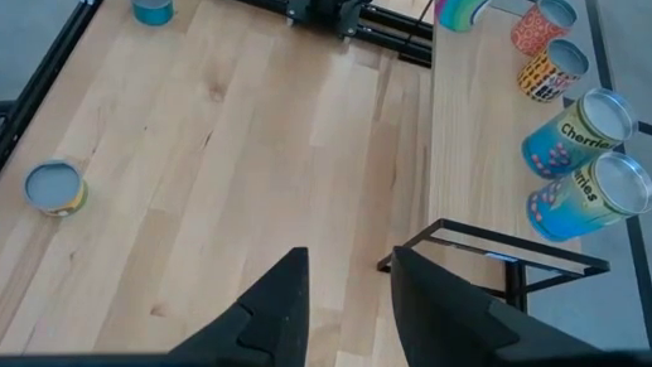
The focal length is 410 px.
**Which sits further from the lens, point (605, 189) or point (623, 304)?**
Point (623, 304).

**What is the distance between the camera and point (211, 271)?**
About 20.1 inches.

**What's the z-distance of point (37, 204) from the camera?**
About 18.2 inches.

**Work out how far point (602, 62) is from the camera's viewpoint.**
About 97.2 inches.

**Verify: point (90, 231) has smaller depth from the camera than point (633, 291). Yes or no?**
Yes.

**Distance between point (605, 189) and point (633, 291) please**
About 69.8 inches.

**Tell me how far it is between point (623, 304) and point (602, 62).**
About 58.5 inches.

